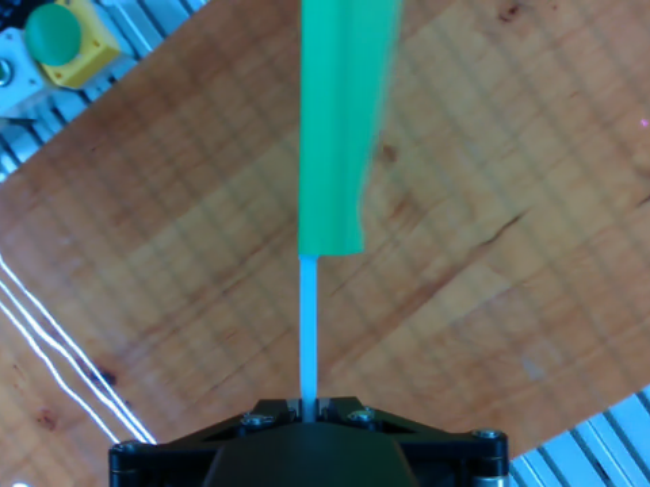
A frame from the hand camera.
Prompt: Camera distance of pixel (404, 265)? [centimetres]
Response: approximately 67.8 cm

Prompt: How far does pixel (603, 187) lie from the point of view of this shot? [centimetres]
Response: approximately 63.2 cm

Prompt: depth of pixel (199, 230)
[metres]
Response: approximately 0.711 m

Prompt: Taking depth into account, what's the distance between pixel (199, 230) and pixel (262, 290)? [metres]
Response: approximately 0.101 m

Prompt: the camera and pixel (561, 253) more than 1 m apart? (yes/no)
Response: no

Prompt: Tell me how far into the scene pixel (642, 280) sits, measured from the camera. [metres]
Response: approximately 0.639 m

